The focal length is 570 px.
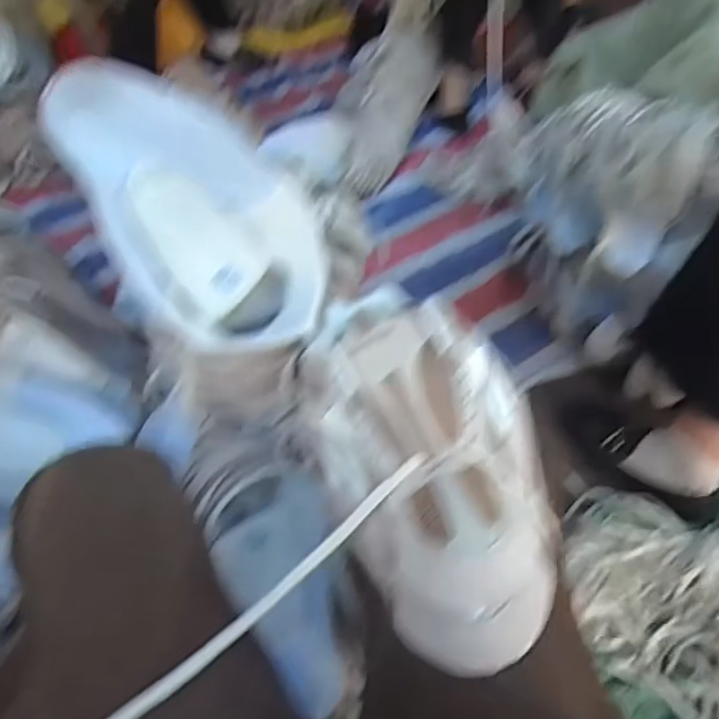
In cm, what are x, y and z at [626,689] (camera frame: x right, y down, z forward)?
(32.4, 40.1, 69.6)

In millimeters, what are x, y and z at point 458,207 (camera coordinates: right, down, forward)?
(220, -337, 1272)

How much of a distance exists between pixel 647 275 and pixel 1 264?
0.866m

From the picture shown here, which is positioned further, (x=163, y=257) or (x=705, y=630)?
(x=705, y=630)

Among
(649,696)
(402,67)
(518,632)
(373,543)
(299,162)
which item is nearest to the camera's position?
(518,632)

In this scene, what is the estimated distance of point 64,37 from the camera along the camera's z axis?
144.3cm

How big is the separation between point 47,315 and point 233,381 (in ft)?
1.206

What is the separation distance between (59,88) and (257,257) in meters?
0.190

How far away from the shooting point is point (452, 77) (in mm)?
1216

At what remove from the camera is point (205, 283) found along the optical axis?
477 millimetres

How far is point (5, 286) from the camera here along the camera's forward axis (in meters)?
0.684

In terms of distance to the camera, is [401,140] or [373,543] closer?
[373,543]

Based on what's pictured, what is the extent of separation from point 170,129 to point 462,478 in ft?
1.137

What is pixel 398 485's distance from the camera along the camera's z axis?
376 millimetres

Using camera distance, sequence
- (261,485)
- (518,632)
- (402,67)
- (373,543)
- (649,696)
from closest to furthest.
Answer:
(518,632), (373,543), (261,485), (649,696), (402,67)

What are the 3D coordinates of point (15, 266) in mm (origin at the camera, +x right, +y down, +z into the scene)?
(-434, -117, 723)

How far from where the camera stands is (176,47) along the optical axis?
1.515 meters

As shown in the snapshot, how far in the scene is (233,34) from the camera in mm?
1616

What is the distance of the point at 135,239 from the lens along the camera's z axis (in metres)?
0.441

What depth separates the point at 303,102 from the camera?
1.574m

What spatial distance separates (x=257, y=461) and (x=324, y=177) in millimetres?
795

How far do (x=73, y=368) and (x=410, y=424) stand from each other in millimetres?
584
